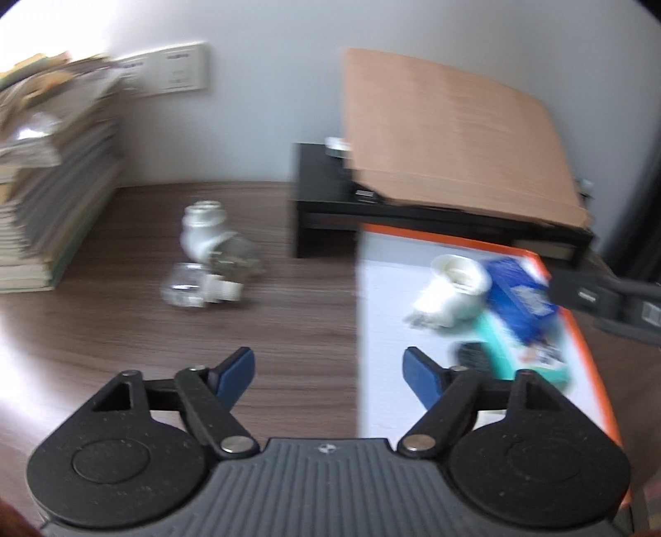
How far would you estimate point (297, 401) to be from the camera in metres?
0.24

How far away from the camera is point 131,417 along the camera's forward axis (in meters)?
0.06

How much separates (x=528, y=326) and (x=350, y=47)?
1.475ft

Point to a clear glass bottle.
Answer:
(186, 289)

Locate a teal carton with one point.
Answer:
[508, 351]

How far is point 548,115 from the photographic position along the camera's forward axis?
1.328 ft

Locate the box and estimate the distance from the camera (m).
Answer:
[455, 240], 0.346 m

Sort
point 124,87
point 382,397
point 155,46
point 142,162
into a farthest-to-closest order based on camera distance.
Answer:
point 142,162, point 124,87, point 155,46, point 382,397

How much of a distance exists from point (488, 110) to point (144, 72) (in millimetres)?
556

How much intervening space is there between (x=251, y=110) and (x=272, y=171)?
0.381 feet

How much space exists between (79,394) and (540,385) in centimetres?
33.3

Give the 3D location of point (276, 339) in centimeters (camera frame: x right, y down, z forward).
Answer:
(-4.9, 5.4, 28.0)

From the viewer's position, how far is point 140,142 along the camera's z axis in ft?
1.44

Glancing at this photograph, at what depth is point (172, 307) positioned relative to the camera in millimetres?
292

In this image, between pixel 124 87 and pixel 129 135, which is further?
pixel 129 135

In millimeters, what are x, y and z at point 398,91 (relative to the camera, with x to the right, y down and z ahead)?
(95, -264, 360)

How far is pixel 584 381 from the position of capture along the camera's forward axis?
0.714ft

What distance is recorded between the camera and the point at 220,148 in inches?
18.60

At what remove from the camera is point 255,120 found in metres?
0.45

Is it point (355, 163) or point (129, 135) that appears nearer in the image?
point (355, 163)
